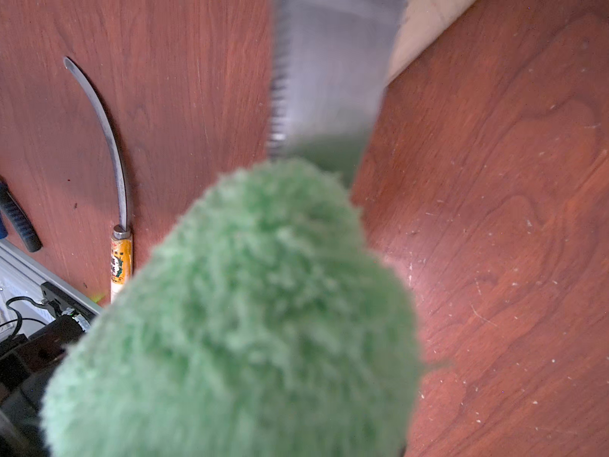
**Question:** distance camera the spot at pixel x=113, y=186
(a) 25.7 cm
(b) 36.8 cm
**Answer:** (a) 25.7 cm

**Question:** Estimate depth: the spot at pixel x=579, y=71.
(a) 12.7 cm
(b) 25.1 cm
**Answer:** (a) 12.7 cm

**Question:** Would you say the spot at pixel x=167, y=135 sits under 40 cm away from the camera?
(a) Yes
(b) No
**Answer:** (a) Yes

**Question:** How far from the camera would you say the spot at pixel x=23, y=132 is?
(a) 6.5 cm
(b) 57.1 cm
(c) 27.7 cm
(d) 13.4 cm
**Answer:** (c) 27.7 cm

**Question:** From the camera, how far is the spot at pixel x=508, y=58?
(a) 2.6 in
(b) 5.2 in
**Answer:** (b) 5.2 in

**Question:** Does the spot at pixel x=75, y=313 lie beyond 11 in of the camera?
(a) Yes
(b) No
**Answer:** (a) Yes

